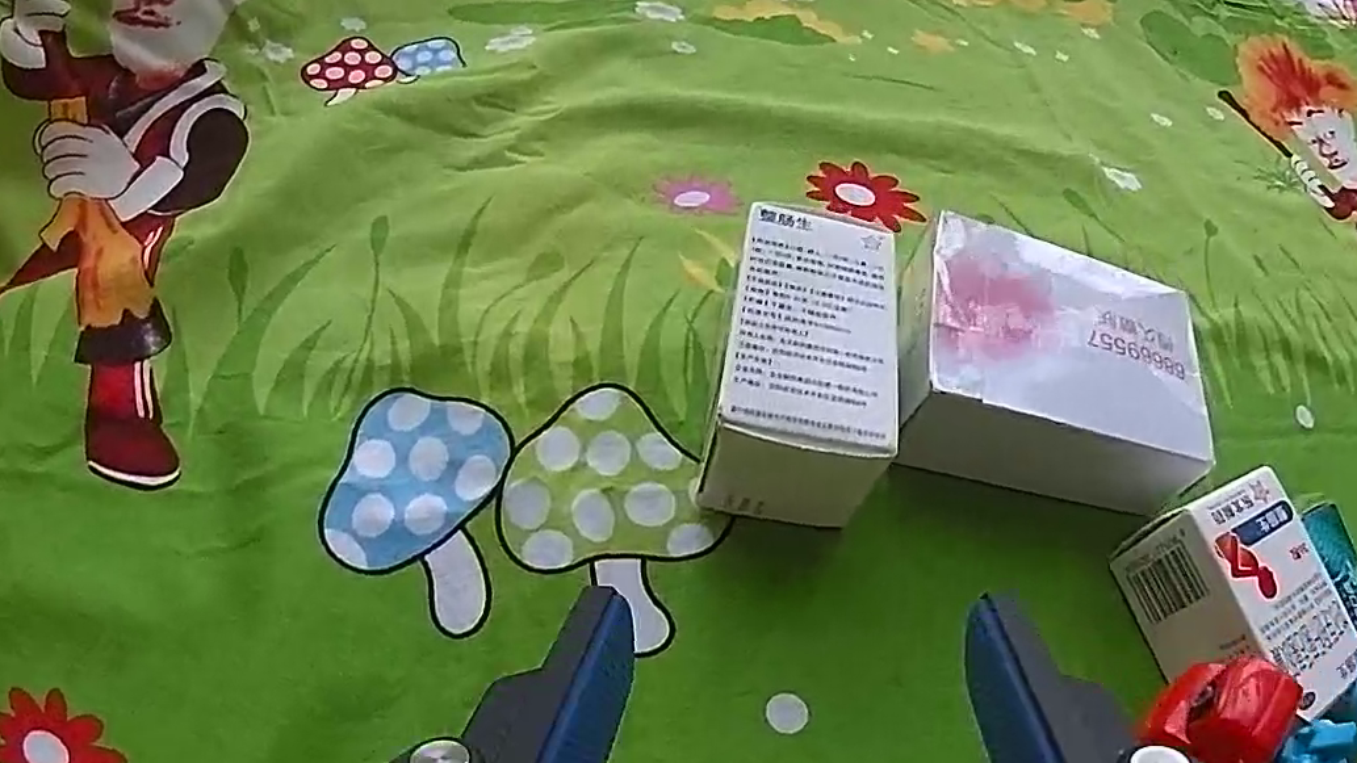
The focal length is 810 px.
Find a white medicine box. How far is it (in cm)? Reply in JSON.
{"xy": [805, 406], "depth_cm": 17.4}
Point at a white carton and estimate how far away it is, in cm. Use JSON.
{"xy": [1221, 578], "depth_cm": 17.8}
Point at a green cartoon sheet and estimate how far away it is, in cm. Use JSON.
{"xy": [317, 122], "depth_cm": 23.0}
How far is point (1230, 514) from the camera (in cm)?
18.7
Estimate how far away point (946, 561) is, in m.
0.208
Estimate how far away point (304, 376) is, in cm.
18.5
